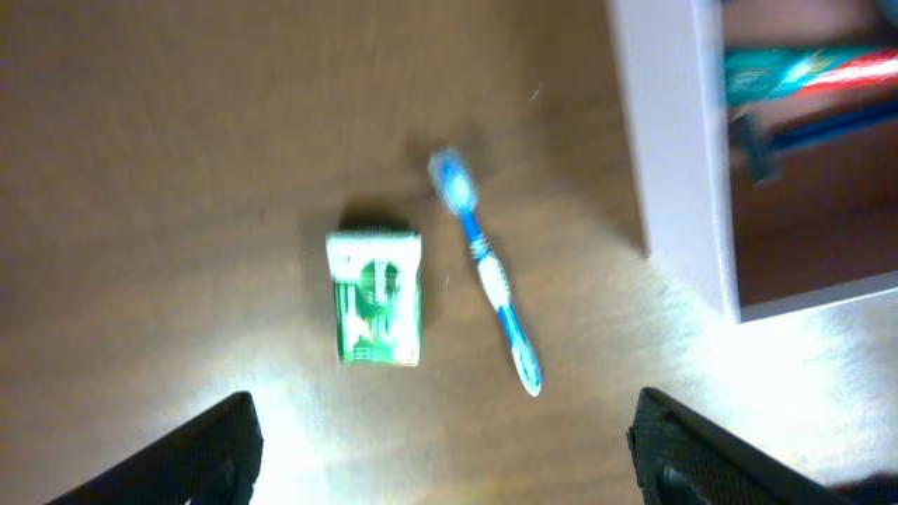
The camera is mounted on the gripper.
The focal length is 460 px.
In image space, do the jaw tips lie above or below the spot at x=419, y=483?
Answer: above
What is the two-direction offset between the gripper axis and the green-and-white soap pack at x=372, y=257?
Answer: 4.6 centimeters to the left and 5.0 centimeters down
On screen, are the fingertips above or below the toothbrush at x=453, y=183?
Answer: below
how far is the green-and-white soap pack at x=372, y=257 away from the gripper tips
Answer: 18.6 centimeters
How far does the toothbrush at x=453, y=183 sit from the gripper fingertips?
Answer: 18.9 centimeters
